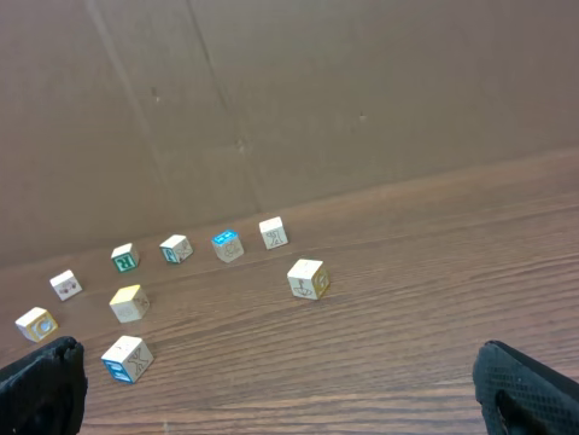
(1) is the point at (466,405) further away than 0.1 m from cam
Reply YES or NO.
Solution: YES
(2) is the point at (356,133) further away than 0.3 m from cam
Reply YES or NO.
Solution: YES
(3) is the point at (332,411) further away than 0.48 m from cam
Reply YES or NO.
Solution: NO
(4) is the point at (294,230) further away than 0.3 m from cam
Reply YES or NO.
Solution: YES
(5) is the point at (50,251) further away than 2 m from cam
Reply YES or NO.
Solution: NO
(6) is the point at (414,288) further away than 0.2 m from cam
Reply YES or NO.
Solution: YES
